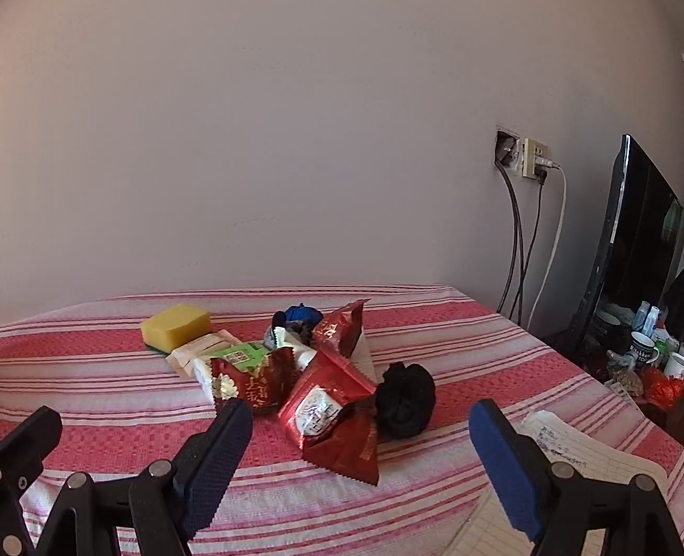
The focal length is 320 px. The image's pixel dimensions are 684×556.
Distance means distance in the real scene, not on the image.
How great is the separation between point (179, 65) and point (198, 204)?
0.635 ft

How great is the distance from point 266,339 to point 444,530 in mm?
224

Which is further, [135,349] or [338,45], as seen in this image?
[338,45]

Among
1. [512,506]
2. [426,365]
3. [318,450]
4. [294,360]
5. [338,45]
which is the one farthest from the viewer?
[338,45]

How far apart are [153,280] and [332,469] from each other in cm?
34.5

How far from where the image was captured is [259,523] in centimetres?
14.4

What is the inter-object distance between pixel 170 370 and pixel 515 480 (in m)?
0.305

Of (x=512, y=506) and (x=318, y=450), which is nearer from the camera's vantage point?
(x=512, y=506)

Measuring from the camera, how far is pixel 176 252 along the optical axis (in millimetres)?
386

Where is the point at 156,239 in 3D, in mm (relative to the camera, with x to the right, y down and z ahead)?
(-241, -56, 369)

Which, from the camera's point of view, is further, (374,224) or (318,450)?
(374,224)

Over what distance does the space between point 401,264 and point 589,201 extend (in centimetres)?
65.0

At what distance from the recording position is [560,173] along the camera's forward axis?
609mm

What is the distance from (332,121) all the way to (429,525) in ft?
1.491

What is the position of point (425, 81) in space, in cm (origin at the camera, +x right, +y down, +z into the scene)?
(12.7, -31.9, 43.5)

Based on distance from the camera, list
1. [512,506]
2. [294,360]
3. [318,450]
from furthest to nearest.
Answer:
[294,360]
[318,450]
[512,506]

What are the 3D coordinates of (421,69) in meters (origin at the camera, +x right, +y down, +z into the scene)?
(0.119, -0.337, 0.425)

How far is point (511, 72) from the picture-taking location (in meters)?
0.482

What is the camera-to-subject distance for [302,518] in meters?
0.150

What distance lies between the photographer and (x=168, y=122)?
12.91 inches

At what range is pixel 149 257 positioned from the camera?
1.221 ft

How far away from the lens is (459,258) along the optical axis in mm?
569

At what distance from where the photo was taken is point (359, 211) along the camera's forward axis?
18.45 inches
